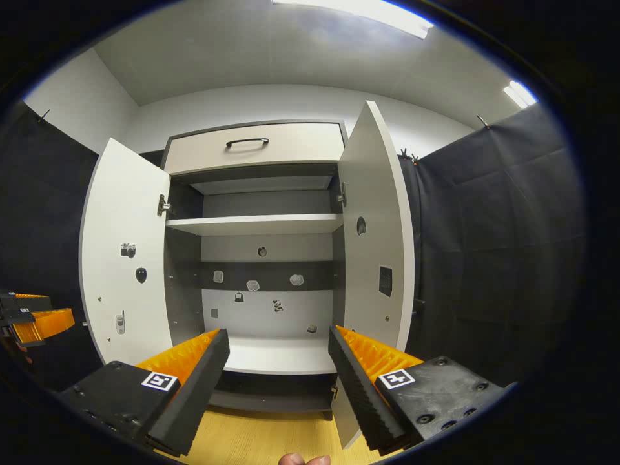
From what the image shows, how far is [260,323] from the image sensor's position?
316 mm

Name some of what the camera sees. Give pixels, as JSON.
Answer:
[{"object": "shoe cabinet", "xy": [257, 226]}]

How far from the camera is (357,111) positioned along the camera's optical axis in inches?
28.30

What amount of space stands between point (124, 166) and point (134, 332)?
0.192 m

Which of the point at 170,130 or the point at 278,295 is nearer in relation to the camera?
the point at 278,295

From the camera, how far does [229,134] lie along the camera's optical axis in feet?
0.753

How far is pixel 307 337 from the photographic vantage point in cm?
31.4

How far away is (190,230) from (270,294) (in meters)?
0.175

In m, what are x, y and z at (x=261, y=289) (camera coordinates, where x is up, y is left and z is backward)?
(-0.108, 0.079, -0.327)

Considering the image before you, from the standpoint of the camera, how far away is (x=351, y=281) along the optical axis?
191 millimetres

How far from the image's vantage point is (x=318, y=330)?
0.324m

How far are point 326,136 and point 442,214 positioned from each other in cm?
40.7

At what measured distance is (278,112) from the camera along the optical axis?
0.663 metres

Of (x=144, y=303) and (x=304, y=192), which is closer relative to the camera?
(x=144, y=303)

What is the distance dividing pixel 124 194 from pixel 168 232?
0.315 feet

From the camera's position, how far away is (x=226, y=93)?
0.658 meters

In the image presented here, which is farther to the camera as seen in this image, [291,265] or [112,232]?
[291,265]

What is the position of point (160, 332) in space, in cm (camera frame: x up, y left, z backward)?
(-13.7, 17.2, -17.0)
